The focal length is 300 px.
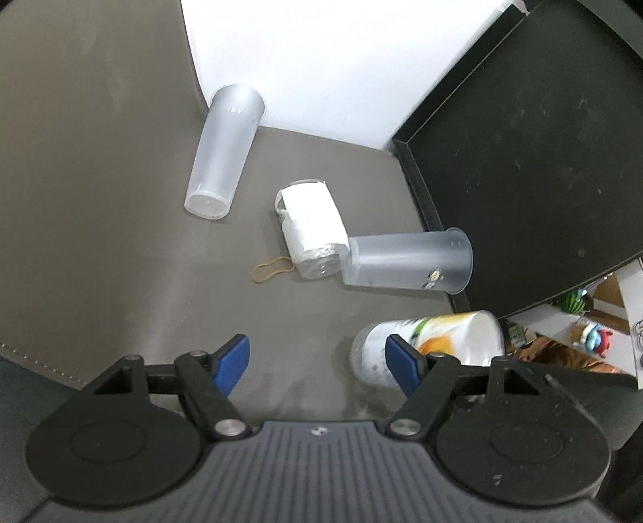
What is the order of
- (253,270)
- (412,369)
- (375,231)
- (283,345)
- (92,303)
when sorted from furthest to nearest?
1. (375,231)
2. (253,270)
3. (283,345)
4. (92,303)
5. (412,369)

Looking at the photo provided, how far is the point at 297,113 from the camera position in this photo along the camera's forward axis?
0.44 metres

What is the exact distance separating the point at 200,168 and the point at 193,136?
8.8 cm

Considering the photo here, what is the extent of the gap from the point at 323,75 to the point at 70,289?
416mm

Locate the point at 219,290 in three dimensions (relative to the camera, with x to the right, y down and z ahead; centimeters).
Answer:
(-10.8, 2.4, 31.4)

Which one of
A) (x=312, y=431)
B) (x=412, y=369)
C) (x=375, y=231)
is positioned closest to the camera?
(x=312, y=431)

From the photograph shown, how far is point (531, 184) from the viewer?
30.2 cm

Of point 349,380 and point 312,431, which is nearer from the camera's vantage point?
point 312,431

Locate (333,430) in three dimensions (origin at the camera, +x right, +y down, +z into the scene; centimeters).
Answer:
(0.3, 3.6, 6.0)

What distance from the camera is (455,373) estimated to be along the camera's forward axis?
0.08 m

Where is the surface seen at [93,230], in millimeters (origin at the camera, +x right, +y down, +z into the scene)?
(-181, -30, 190)

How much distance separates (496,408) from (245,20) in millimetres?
446

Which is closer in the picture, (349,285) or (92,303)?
(92,303)

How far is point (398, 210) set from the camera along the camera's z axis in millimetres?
444

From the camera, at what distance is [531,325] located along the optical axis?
33.8cm

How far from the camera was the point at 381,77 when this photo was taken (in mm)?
382

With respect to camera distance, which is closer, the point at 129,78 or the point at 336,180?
the point at 129,78

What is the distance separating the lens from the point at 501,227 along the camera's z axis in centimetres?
35.1

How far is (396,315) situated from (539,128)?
0.32m

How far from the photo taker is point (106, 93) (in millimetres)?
170

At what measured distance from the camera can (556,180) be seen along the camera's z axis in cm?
26.9

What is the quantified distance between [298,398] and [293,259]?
14.9cm

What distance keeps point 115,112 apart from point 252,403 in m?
0.30
